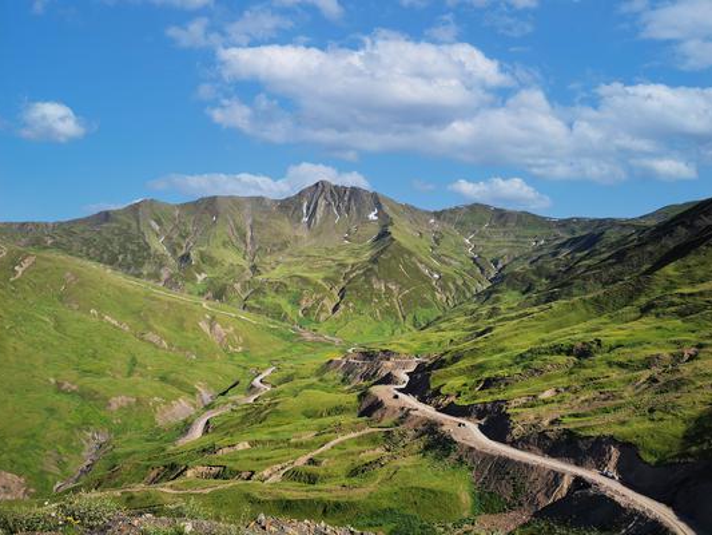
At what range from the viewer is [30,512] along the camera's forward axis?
42.4 metres

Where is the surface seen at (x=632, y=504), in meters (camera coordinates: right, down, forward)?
(35.75, 30.64, 79.55)

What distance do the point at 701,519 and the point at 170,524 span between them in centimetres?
6349

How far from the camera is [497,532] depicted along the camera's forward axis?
74715mm

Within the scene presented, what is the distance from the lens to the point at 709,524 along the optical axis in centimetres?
7115

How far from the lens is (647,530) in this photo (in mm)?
73604

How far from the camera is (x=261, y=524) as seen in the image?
49044 millimetres

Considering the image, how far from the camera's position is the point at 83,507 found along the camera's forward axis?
142 ft

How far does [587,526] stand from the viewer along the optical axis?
80193 millimetres

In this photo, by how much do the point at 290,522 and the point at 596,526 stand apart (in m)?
43.6

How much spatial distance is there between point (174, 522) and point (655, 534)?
57221 mm

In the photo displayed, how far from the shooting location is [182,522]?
42289 mm

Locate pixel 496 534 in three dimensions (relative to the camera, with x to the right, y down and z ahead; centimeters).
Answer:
(1678, 3189, 7352)

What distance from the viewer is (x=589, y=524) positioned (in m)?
80.2

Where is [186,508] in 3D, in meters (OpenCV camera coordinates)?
(-15.10, 21.42, 54.36)

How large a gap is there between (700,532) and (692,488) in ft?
30.4
